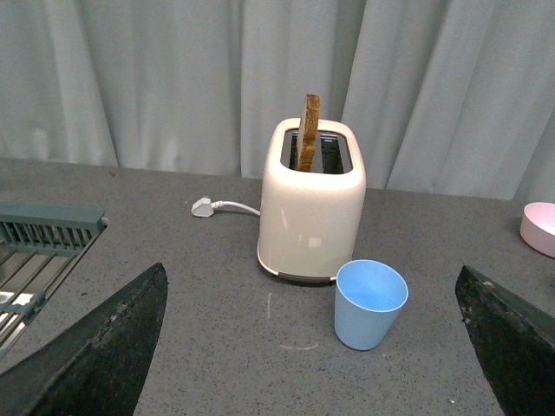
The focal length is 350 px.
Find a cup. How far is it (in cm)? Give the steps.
Position in the image: (370, 290)
Endpoints: (371, 260), (371, 348)
Size in pixels = 348 - 260 = 88 px
True size ≈ 10.1 cm
Distance = focal length × true size / size in pixels = 350 × 10.1 / 88 = 40.2 cm
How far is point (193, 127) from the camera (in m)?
0.71
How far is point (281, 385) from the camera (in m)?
0.37
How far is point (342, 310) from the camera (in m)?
0.38
